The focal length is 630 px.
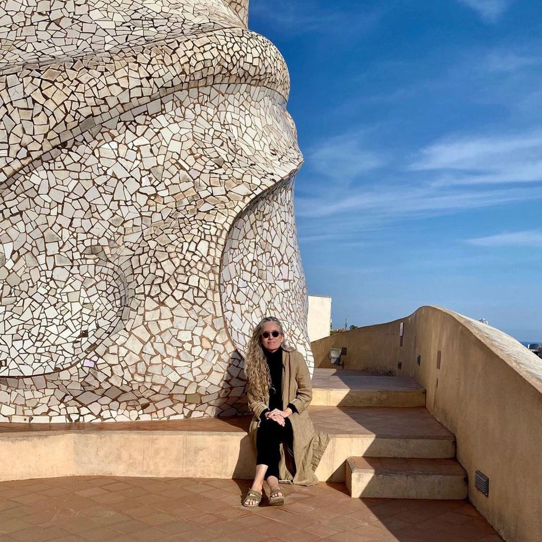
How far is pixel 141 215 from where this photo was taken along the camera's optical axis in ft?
17.7

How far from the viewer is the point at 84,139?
5391 millimetres

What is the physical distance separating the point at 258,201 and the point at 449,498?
10.0ft

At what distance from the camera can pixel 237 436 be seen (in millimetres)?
4551

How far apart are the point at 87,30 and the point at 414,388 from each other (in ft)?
14.9

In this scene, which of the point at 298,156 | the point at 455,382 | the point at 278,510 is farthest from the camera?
the point at 298,156

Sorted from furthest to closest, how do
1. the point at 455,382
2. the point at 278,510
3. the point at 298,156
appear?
the point at 298,156 → the point at 455,382 → the point at 278,510

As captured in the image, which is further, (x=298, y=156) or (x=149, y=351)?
(x=298, y=156)

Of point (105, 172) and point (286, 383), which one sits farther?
point (105, 172)

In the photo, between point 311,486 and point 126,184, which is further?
point 126,184

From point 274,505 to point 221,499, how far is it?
1.24 feet

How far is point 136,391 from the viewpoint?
16.5ft

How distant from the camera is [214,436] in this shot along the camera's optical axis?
14.9 feet

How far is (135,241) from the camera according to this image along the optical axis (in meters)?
5.34

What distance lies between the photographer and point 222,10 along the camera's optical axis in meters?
6.94

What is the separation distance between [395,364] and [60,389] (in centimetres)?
491

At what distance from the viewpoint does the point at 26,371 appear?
16.3 feet

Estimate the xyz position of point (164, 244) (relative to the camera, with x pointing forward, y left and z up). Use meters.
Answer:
(5.28, 0.89, 0.22)

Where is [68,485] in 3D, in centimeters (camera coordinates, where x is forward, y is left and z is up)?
(430, 139, -146)

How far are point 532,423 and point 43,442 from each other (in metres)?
3.20

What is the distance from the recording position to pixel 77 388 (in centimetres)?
496

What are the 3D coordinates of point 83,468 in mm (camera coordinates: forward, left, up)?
(4504, 1344, -1413)

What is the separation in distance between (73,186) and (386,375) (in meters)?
4.89
